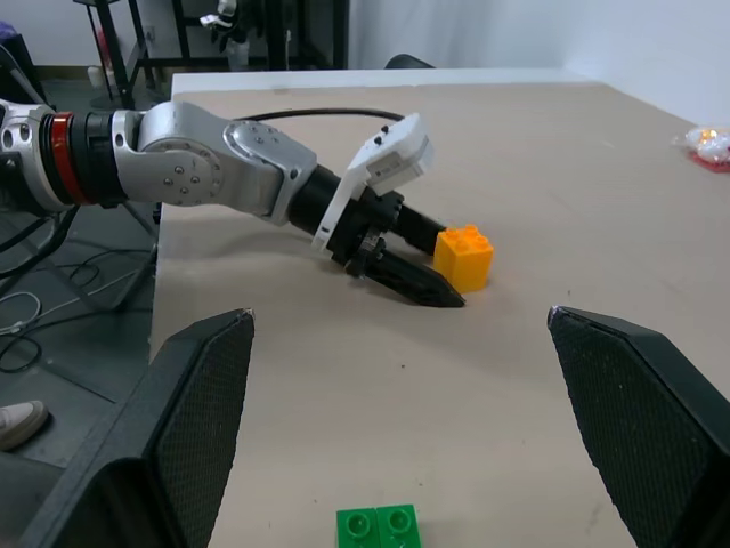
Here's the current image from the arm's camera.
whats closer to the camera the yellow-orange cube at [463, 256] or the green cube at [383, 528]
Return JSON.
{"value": "green cube"}
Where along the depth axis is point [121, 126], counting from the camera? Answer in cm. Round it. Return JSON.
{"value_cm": 28}
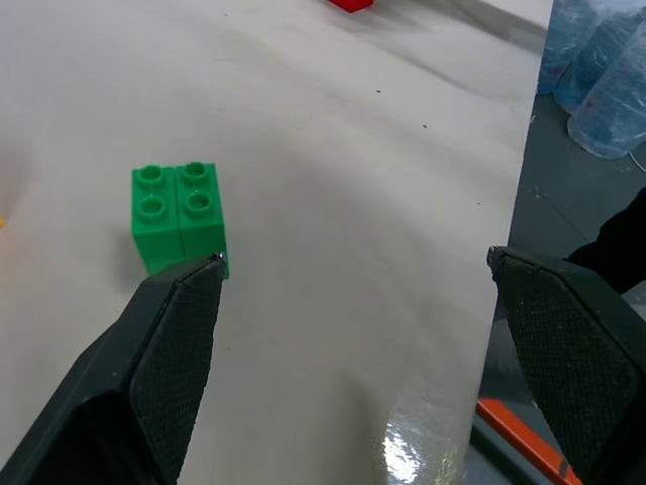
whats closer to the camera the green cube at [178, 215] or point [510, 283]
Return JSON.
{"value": "point [510, 283]"}
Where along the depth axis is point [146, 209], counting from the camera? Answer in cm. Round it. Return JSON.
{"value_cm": 14}
